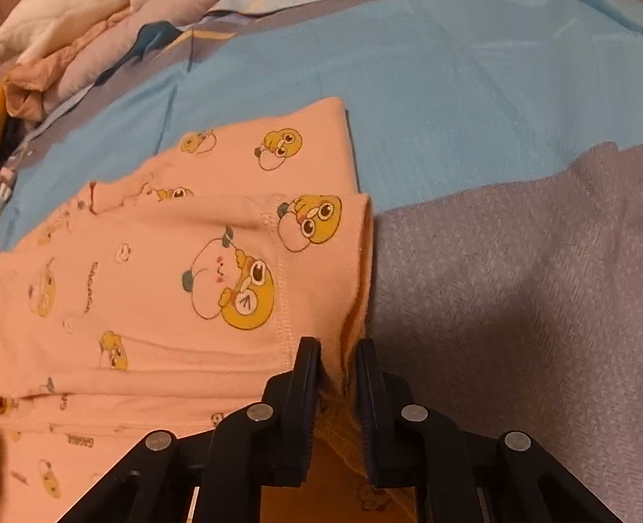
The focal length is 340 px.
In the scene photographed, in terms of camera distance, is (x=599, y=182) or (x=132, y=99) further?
(x=132, y=99)

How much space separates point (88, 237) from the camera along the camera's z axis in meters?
0.19

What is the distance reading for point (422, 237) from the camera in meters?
0.13

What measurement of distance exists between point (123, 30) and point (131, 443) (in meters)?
0.56

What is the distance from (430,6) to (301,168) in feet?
0.76

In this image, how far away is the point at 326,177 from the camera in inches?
5.99

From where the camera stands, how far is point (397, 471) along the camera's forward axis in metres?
0.06

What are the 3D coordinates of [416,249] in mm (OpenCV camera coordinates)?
(38, -5, 133)

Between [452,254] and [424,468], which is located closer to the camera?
[424,468]

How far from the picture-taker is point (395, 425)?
0.07 meters

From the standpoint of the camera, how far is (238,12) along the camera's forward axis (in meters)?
0.32

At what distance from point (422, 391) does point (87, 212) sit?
25.7 centimetres

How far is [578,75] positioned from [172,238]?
0.881 ft

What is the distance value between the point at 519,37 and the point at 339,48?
143 mm

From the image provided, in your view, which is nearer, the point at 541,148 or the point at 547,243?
the point at 547,243

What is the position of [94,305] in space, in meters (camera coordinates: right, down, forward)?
(-0.129, 0.024, 0.159)

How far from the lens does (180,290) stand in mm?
145

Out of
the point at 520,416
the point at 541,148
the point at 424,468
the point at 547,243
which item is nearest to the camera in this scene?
the point at 424,468

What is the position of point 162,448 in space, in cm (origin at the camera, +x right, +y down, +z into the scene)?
(-3.8, 4.3, 6.4)

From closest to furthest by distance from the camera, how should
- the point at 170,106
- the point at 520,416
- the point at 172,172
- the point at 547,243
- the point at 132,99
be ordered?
the point at 520,416 < the point at 547,243 < the point at 172,172 < the point at 170,106 < the point at 132,99

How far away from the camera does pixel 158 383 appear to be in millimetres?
129

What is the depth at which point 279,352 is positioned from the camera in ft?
0.40

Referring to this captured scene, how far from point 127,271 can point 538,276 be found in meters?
0.19
